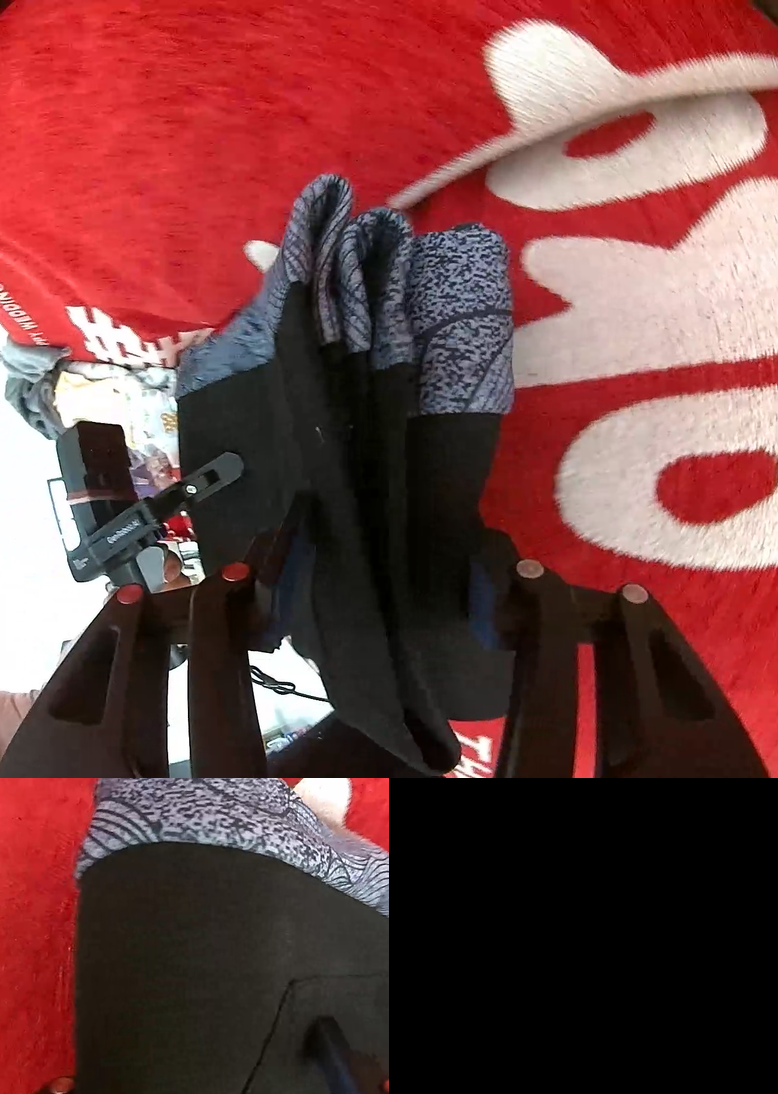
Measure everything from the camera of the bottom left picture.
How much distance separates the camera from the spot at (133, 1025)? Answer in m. 0.082 metres
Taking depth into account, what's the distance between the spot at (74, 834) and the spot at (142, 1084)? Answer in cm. 14.5 centimetres
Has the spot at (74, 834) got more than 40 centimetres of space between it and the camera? Nope
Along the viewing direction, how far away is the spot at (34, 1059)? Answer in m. 0.143 metres
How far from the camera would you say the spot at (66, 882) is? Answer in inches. 6.5 inches
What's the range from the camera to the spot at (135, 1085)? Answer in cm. 7.7 centimetres
